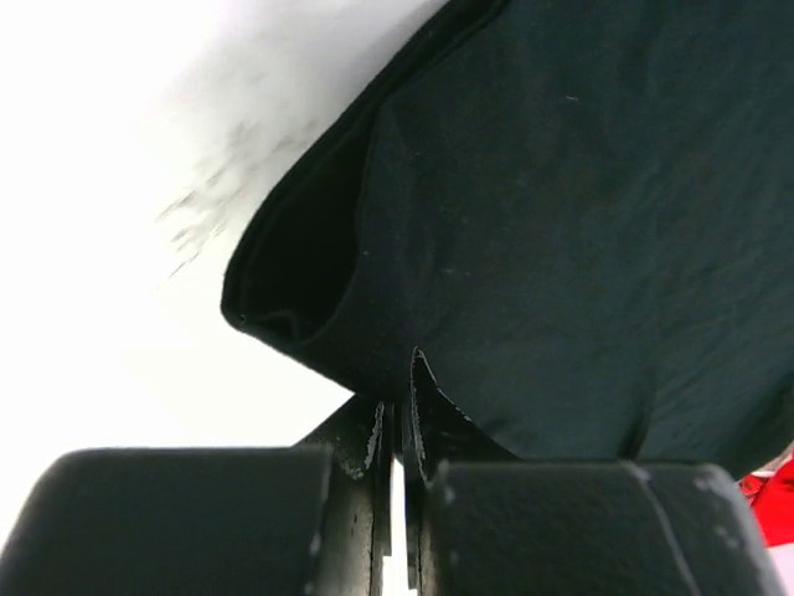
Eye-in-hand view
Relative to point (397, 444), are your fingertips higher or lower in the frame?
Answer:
higher
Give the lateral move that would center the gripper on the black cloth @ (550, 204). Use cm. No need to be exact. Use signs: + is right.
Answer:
+6
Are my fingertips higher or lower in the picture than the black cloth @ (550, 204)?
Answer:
lower
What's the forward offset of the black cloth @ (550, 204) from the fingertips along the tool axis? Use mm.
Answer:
64
